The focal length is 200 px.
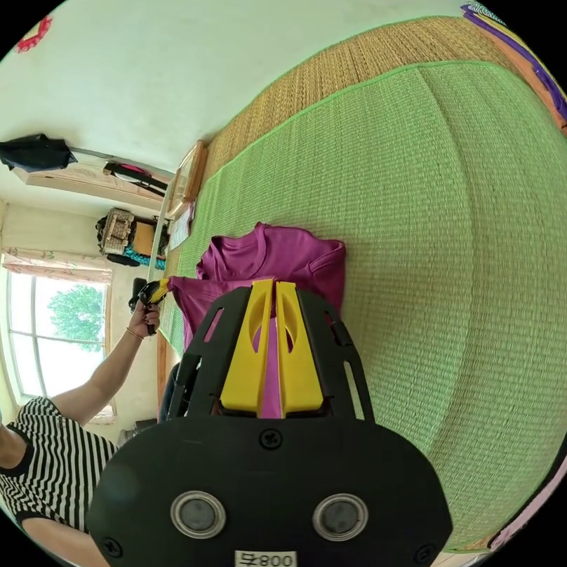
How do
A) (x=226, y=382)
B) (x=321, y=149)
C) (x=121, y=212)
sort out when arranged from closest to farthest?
(x=226, y=382)
(x=321, y=149)
(x=121, y=212)

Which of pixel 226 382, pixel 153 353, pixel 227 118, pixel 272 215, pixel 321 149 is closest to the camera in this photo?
pixel 226 382

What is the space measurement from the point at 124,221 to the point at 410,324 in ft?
7.774

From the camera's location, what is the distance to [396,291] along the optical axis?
18.7 centimetres

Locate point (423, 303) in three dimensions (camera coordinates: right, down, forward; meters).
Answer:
(0.137, 0.019, 0.165)

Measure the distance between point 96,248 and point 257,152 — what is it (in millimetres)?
2697

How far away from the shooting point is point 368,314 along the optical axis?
0.206 m

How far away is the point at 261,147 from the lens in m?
0.407

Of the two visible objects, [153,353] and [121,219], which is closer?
[121,219]

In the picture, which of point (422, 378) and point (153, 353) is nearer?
point (422, 378)

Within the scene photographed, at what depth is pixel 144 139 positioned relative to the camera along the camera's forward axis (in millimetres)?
637

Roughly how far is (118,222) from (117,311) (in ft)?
4.261

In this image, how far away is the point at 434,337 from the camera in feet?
0.500

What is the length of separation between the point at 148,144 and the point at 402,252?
114.0 centimetres

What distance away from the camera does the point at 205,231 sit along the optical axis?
0.579 metres

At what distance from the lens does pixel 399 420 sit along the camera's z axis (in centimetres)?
15.5

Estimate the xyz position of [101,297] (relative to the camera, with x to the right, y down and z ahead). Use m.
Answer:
(-2.477, 0.185, 1.951)

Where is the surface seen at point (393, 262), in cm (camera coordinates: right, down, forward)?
(11.8, -2.3, 19.3)

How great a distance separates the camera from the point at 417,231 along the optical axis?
17.6 centimetres

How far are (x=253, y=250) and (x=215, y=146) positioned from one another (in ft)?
1.994

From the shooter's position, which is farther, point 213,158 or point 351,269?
point 213,158

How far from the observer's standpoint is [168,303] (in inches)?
31.47

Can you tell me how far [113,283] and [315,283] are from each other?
290.3cm
